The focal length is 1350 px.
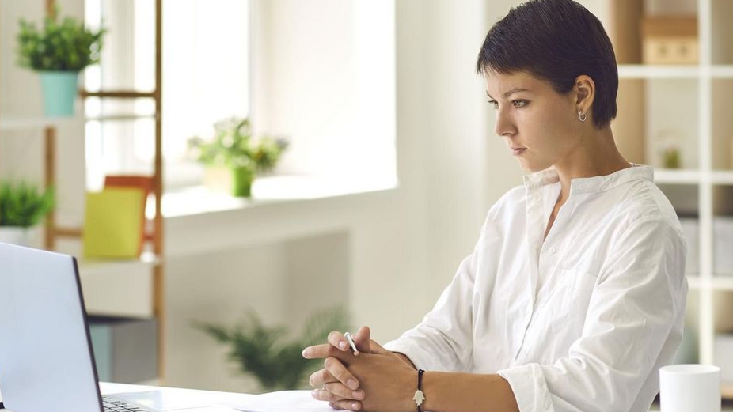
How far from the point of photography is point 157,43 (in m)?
3.63

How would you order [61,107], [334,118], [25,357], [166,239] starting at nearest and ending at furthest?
1. [25,357]
2. [61,107]
3. [166,239]
4. [334,118]

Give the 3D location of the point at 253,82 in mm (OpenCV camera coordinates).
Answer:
(-427, -468, 5138)

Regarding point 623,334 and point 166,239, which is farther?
point 166,239

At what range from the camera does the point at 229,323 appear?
4.70 metres

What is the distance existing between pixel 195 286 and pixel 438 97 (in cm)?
149

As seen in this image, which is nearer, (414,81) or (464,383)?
(464,383)

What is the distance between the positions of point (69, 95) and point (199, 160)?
1.22 metres

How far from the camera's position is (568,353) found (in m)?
2.09

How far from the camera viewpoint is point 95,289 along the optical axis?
3.92 metres

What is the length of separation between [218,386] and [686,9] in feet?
7.98

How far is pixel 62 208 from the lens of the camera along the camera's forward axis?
3.87 m

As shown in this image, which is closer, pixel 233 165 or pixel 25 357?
pixel 25 357

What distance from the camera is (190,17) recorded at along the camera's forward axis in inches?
192

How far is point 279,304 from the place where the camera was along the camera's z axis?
4.97m

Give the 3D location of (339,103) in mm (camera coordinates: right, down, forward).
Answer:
(-104, -393, 5168)

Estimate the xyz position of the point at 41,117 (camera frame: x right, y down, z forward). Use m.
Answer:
(-0.86, -0.23, 3.59)

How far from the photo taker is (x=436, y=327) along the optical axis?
2.33 m

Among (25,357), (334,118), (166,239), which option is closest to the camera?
(25,357)

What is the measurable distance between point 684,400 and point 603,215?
1.61 feet

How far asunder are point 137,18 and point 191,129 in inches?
19.8

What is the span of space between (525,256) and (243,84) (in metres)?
2.98

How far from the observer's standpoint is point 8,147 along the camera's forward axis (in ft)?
12.2
